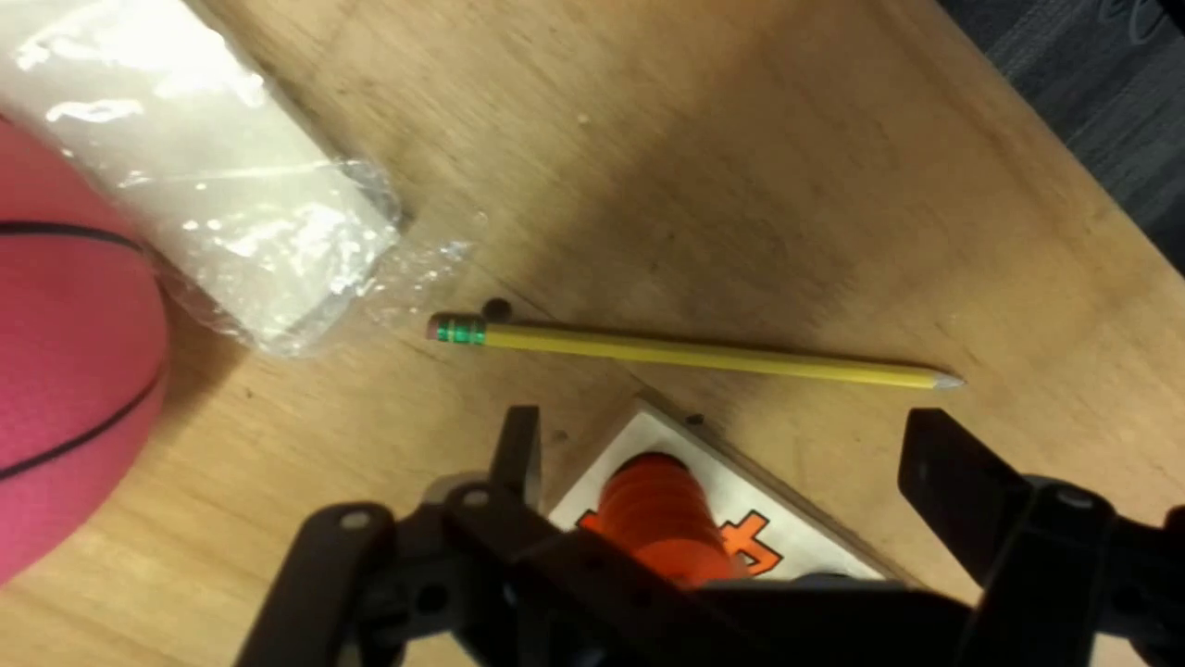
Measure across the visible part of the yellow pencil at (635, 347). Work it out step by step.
Real span ≈ 18.3 cm
Edges: (428, 326), (963, 382)
Apparent span = √((963 − 428)² + (382 − 326)²) = 538 px
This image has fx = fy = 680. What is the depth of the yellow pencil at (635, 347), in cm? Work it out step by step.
Distance = focal length × real span ÷ apparent span = 680 × 18.3 ÷ 538 = 23.1 cm
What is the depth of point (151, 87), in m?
0.16
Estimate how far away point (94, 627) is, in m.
0.24
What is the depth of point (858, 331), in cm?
23.1
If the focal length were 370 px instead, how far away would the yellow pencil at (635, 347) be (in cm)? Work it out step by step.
Distance = focal length × real span ÷ apparent span = 370 × 18.3 ÷ 538 = 12.6 cm
